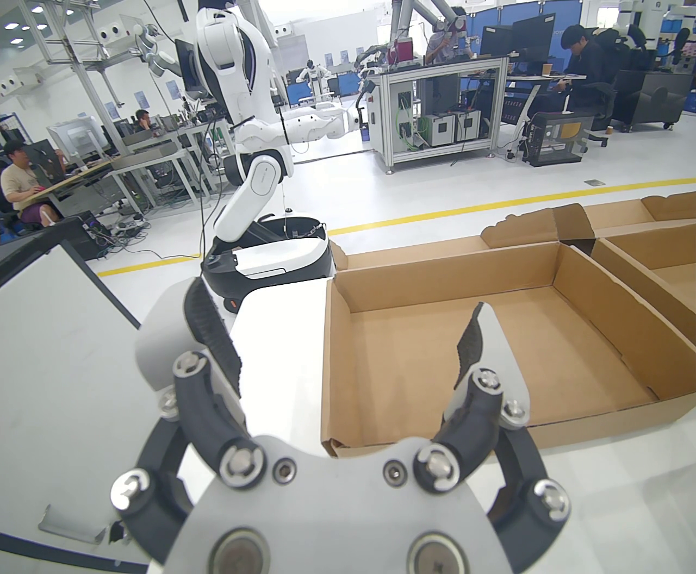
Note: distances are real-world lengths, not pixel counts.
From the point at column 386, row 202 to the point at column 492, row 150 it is 1.65 m.
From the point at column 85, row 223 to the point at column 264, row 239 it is 2.46 m.
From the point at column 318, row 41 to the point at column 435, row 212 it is 4.44 m.
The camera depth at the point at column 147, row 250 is 2.53 m.
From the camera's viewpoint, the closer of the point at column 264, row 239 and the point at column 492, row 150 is the point at column 264, row 239.
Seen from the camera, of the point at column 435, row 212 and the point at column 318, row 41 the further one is the point at column 318, row 41.
